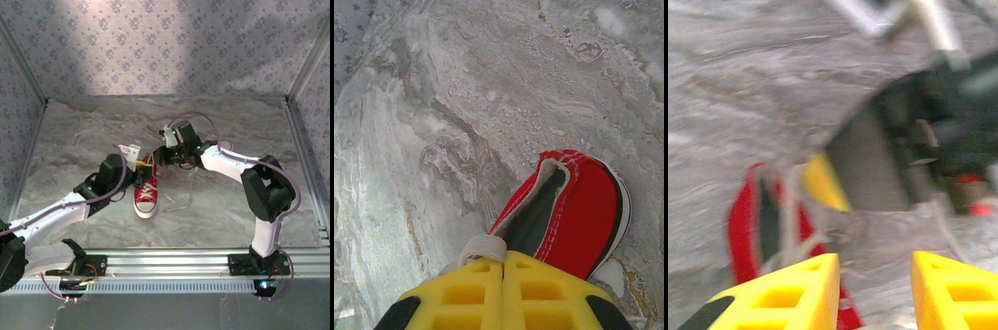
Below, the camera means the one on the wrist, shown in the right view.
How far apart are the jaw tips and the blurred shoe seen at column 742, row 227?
14.0 cm
